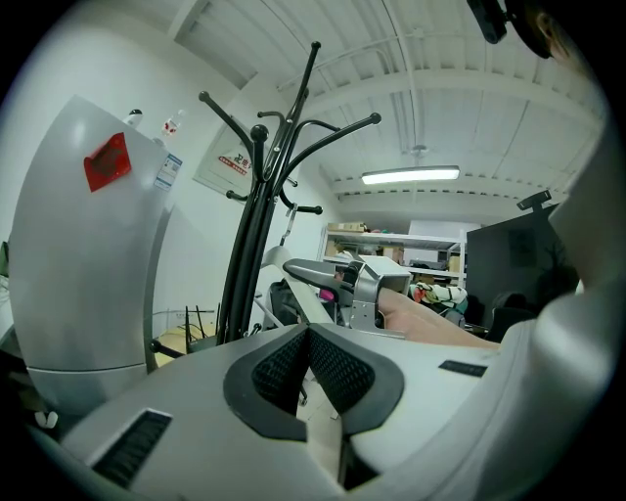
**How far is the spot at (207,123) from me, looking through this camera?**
68.7 cm.

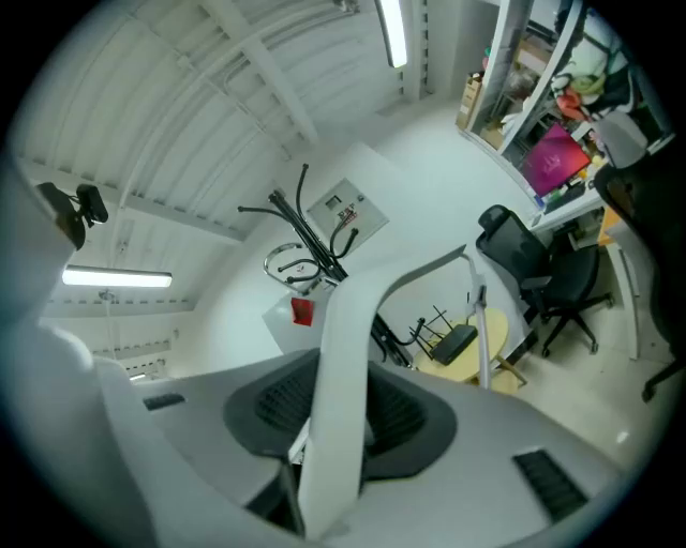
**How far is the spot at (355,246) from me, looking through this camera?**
127.4 cm.

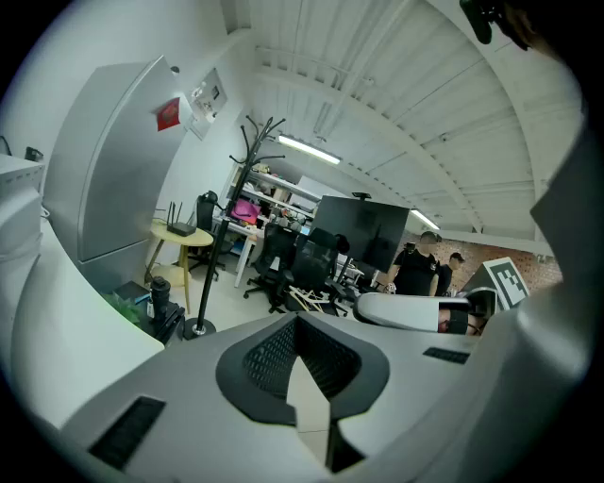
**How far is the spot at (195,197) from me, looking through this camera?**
152.6 cm.

